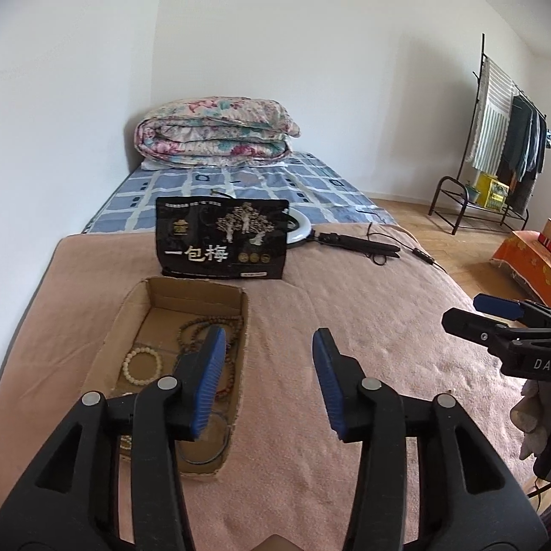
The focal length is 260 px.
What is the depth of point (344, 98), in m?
1.43
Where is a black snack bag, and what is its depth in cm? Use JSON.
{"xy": [218, 237], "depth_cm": 45.2}
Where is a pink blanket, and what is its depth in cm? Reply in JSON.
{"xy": [286, 479], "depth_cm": 21.7}
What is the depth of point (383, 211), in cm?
87.2
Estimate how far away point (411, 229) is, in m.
1.57
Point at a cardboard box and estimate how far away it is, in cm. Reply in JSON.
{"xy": [154, 310], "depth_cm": 39.1}
